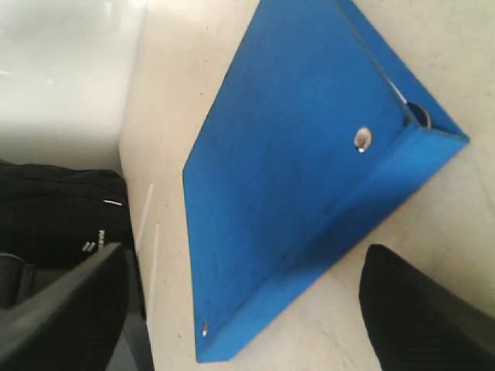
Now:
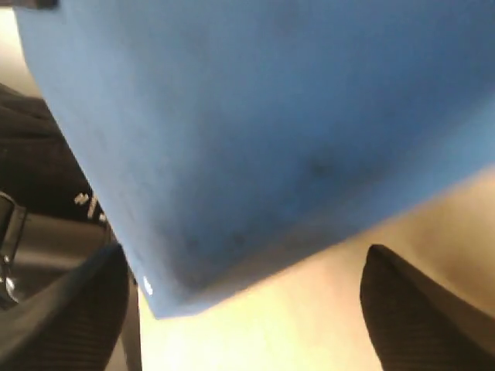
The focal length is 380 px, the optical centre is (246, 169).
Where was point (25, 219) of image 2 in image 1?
[34, 275]
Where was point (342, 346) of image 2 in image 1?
[295, 328]
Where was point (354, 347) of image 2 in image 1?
[303, 326]
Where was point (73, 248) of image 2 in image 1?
hidden
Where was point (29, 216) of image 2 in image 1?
[37, 272]
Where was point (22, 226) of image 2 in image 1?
[32, 281]
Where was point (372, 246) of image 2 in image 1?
on the gripper
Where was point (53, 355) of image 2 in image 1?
on the gripper
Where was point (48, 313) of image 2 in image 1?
on the gripper
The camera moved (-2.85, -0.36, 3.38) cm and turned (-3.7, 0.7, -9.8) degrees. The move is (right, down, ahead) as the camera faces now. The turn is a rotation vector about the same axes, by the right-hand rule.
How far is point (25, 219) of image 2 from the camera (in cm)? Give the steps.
Match in image 1: (34, 275)
Lens distortion: small
Corrected for the turn = (34, 275) rotated by (3.7, -0.7, 9.8) degrees = (18, 212)
Parallax in x = 18 - 25 = -7 px, too small to triangulate
Depth ≈ 41.9 cm
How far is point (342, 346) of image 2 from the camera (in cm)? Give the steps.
Match in image 1: (295, 328)
Lens distortion: small
Corrected for the turn = (295, 328) rotated by (3.7, -0.7, 9.8) degrees = (264, 305)
Parallax in x = 264 - 342 = -78 px
Pixels from centre = 264 - 246 = 18 px
Depth = (focal length · move right - pixels from centre · move ahead) / parallax = (380 · (-2.85) - 18 · 3.38) / (-78) = (-1083 - 60.84) / (-78) = -1143.84 / (-78) = 14.7 cm
